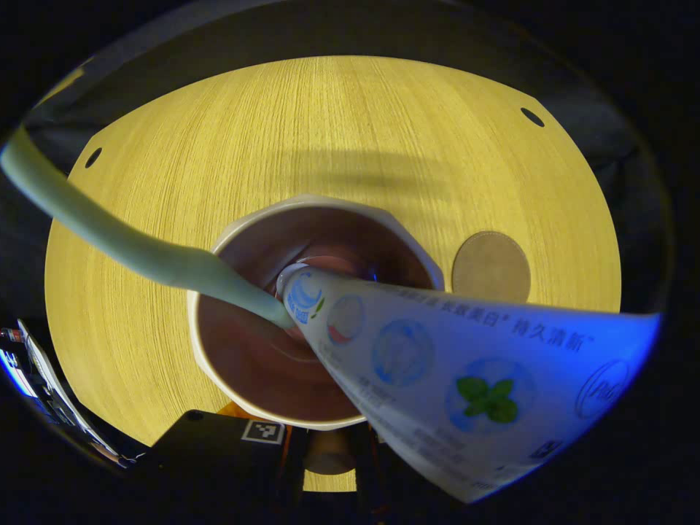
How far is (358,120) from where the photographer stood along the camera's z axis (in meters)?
0.195

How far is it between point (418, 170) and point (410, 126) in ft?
0.214

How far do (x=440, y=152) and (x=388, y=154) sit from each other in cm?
6.0

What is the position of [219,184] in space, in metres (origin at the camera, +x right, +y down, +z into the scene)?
(-0.115, -0.080, 0.174)

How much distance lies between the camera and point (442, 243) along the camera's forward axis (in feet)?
0.641

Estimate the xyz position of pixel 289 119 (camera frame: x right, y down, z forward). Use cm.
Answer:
(-5.7, -16.3, 18.6)

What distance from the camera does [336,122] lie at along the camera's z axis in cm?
19.1

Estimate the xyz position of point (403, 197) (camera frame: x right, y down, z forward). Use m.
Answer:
(0.048, -0.065, 0.194)

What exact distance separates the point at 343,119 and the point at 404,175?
0.091 m

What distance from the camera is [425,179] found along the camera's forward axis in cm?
19.8

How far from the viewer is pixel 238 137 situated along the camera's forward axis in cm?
17.8

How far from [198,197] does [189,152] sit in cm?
6.6

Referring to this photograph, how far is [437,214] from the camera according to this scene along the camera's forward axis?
19.7 cm

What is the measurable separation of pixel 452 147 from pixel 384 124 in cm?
7.7

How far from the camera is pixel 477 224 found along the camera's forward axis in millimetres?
201

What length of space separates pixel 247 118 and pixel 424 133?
18.5cm

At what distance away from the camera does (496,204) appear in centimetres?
20.7

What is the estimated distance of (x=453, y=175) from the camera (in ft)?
0.665
